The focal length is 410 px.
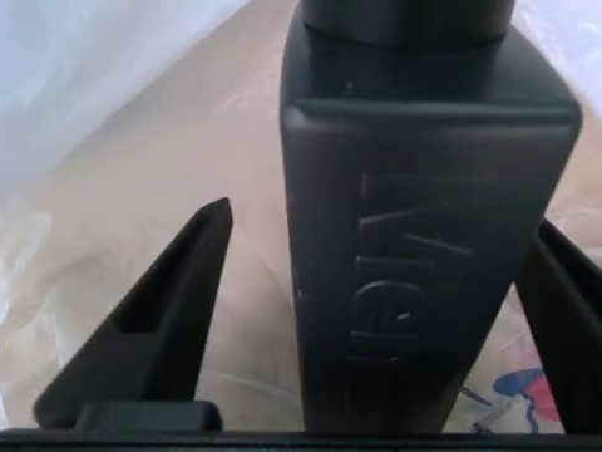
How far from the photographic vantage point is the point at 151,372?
0.070 metres

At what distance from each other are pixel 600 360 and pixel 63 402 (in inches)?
3.57

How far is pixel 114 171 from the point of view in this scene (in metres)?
0.190

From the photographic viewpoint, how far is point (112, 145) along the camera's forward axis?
200mm

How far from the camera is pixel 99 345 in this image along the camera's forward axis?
7.6cm

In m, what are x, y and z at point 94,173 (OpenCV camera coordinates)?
(-0.092, -0.023, 0.190)

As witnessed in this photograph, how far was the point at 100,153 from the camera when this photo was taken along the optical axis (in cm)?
19.7

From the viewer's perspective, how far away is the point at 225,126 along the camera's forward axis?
20.2 cm

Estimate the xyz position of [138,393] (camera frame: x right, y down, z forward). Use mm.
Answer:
(-25, 26, 66)

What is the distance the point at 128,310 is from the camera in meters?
0.083

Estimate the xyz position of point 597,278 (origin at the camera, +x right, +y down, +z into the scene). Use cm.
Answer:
(6.4, 1.1, 8.3)

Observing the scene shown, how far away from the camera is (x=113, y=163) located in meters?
0.193

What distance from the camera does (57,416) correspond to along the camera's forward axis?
0.065 m

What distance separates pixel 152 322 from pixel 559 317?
8.6cm

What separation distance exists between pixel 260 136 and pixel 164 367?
13.7 cm
